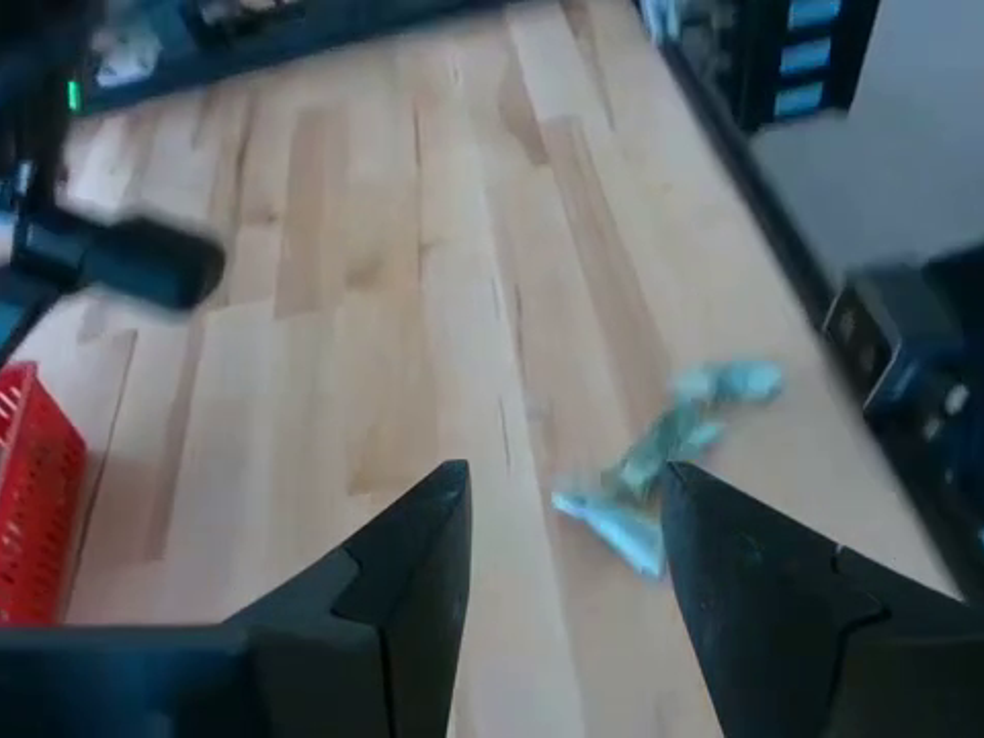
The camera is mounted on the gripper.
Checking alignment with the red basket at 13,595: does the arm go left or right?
left
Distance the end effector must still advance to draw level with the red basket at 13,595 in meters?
0.125
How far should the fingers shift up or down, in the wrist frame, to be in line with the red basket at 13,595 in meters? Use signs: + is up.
-0.121
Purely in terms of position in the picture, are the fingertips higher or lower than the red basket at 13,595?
higher
